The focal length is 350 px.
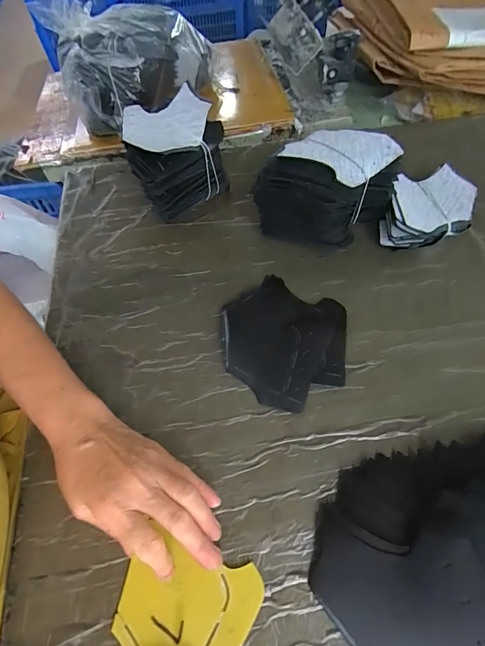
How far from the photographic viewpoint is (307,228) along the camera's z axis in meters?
0.42

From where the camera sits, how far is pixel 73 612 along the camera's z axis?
0.857 feet

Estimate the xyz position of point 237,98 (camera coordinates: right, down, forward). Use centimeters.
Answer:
(-1.1, -43.4, 67.8)

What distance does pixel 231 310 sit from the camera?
38.7cm

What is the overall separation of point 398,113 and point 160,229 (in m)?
0.52

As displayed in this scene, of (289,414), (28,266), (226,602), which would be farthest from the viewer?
(28,266)

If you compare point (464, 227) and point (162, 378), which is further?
point (464, 227)

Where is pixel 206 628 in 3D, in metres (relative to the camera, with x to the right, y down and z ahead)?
(-0.026, 0.222, 0.255)

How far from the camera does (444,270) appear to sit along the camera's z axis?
16.81 inches

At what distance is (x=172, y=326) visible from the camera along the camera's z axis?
391 mm

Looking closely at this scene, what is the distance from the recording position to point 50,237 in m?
0.71

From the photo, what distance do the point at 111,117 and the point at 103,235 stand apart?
0.744ft

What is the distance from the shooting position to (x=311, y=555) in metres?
0.28

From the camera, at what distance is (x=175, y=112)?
0.43m

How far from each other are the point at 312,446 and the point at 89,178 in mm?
478

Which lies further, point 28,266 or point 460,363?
point 28,266

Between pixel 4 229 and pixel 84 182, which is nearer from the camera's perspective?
pixel 84 182

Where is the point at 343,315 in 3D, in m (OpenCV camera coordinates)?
(0.114, -0.008, 0.393)

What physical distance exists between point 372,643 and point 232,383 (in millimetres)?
223

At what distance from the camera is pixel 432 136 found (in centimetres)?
52.8

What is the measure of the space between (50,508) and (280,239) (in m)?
0.37

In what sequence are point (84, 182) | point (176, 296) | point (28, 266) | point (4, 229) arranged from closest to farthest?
point (176, 296), point (84, 182), point (4, 229), point (28, 266)

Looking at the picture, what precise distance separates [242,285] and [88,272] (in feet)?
0.62
